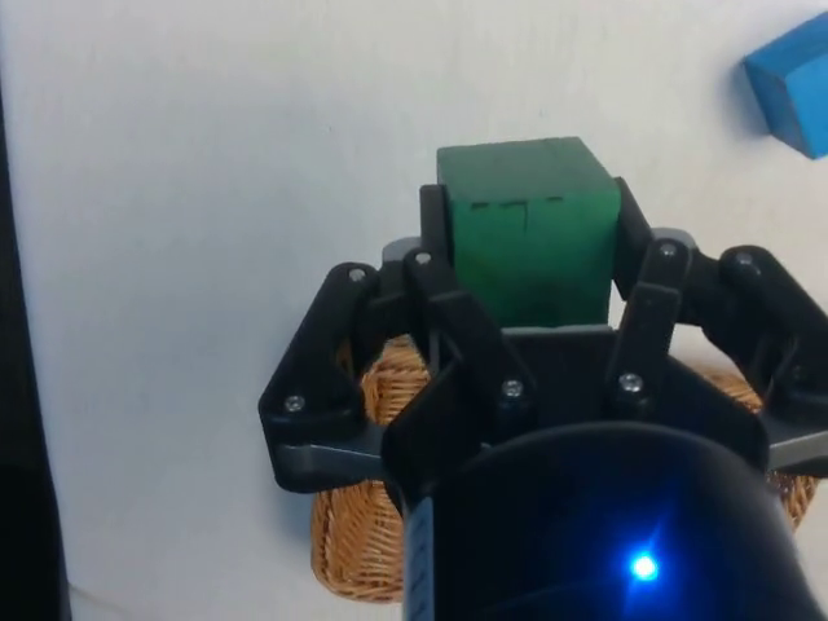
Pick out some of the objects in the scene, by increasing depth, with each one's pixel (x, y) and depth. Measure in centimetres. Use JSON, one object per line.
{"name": "blue cube", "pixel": [788, 76], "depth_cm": 38.0}
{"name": "brown wicker basket", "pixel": [356, 531], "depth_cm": 51.8}

